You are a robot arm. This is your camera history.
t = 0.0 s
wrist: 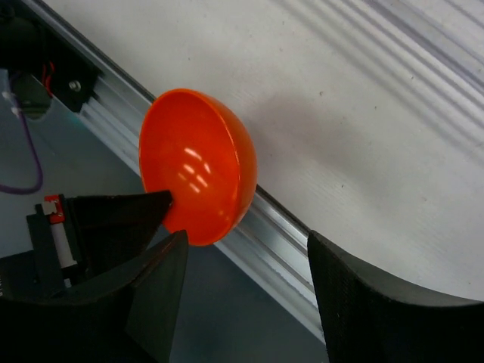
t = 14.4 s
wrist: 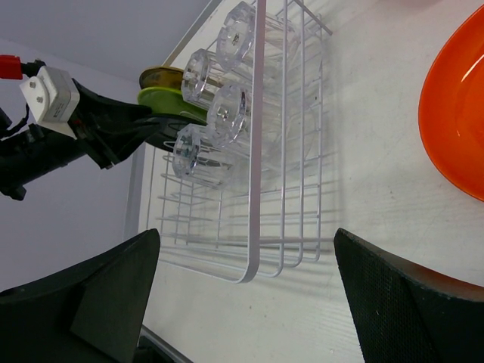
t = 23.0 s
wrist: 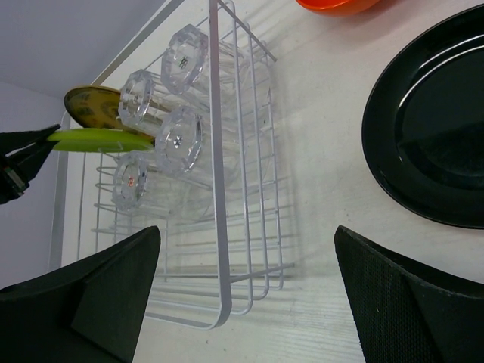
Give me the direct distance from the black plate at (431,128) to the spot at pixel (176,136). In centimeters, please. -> Just about 20.9 cm.
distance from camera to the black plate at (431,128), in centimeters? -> Roughly 22.2 cm from the viewpoint.
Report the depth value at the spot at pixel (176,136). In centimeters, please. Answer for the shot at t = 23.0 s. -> That's 27.0 cm.
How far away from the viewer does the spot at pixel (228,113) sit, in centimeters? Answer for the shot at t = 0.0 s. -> The spot at pixel (228,113) sits about 19.6 cm away.
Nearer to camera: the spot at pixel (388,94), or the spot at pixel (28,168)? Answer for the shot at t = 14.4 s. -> The spot at pixel (388,94), it seems.
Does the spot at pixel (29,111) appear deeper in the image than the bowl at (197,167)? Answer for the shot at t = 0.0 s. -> Yes
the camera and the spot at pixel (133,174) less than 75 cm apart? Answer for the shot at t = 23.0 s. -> Yes
